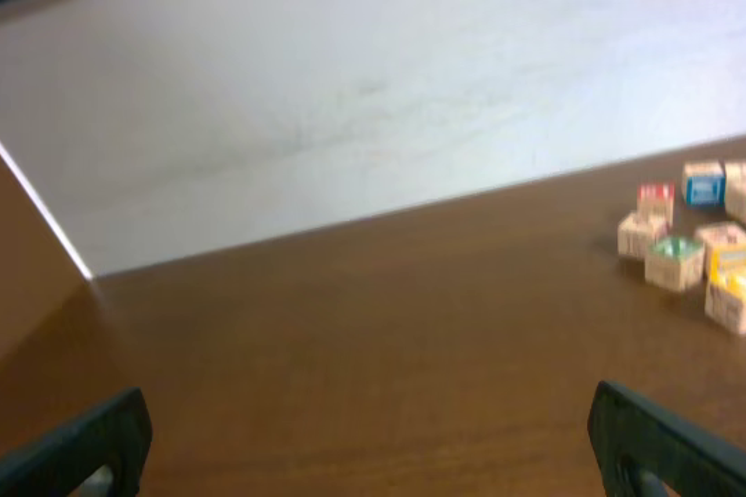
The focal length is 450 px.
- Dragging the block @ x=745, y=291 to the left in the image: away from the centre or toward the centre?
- toward the centre
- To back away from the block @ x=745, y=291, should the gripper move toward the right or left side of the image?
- left
